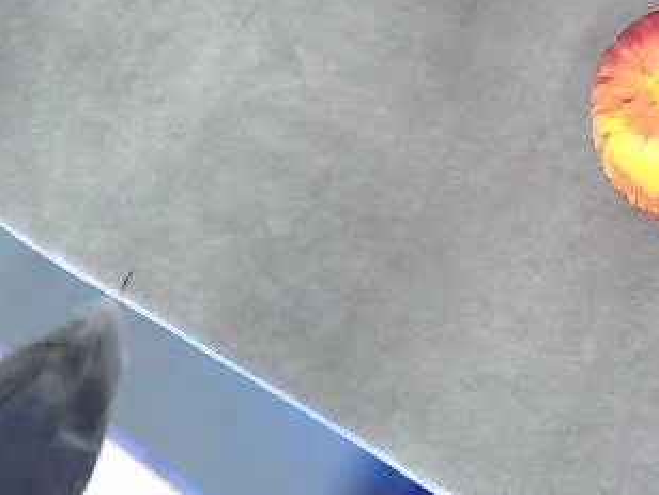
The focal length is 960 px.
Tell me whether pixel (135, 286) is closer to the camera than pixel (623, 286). No.
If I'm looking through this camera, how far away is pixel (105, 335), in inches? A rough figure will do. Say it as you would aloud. Five inches.
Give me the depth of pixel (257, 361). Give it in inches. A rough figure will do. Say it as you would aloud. Sixteen inches.
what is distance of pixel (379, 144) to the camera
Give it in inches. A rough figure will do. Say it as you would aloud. Sixteen inches.
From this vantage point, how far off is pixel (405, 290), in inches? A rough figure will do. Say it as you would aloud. Fifteen inches.
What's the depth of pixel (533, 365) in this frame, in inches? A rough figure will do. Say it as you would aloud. Fourteen inches.
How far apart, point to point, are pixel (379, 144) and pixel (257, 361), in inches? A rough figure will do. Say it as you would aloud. Four inches.
